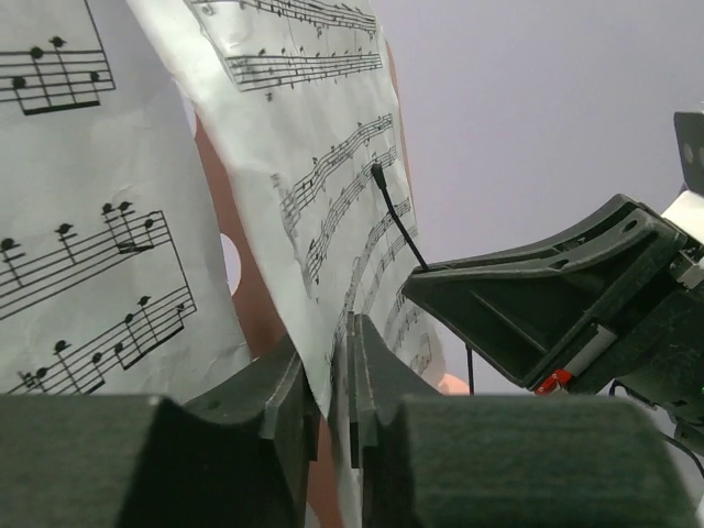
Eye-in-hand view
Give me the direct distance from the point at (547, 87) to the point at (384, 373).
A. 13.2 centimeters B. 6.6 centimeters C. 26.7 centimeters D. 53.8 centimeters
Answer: D
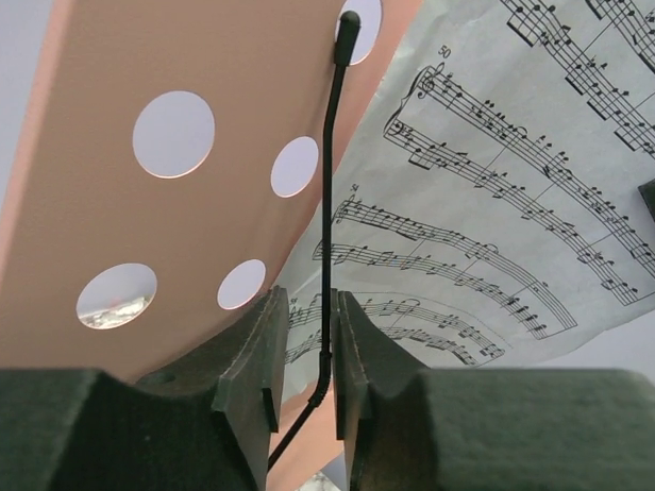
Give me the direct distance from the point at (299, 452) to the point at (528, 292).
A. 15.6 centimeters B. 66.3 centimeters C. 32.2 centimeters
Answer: A
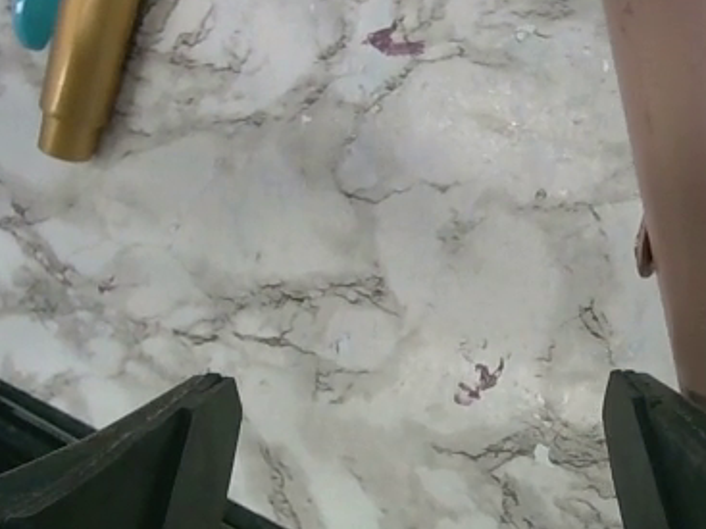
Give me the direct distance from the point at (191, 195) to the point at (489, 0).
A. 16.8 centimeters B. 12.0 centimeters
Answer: A
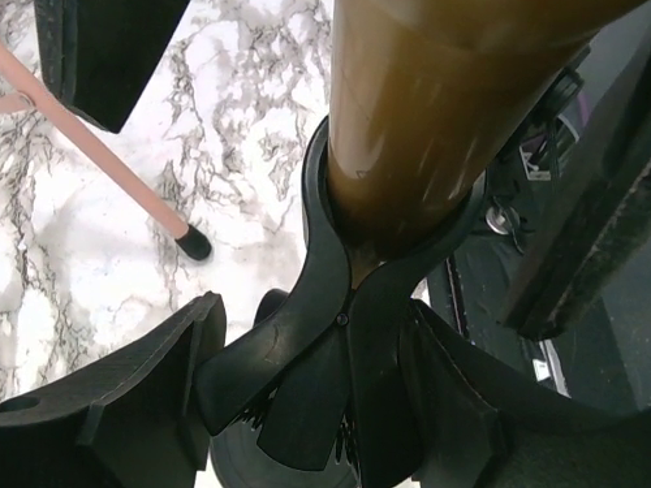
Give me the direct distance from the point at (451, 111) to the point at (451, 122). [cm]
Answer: 0.3 centimeters
